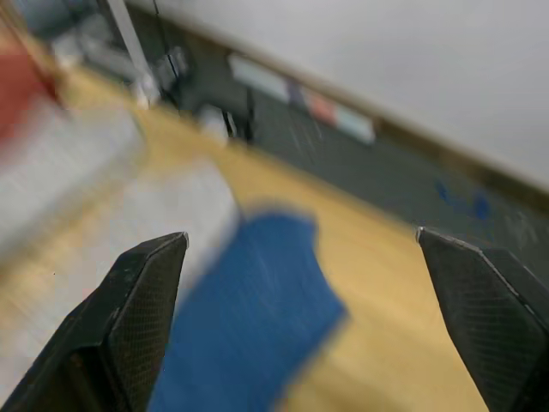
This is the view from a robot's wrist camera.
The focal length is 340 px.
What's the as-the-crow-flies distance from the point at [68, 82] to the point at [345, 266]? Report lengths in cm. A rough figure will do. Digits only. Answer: 30
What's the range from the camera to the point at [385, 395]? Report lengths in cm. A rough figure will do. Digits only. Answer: 17
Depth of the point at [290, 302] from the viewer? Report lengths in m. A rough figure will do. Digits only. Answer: 0.20
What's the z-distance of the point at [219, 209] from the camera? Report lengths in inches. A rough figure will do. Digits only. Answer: 10
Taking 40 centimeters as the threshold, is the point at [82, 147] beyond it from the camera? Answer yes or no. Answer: no
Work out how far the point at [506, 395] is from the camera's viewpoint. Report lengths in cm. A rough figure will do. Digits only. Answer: 7
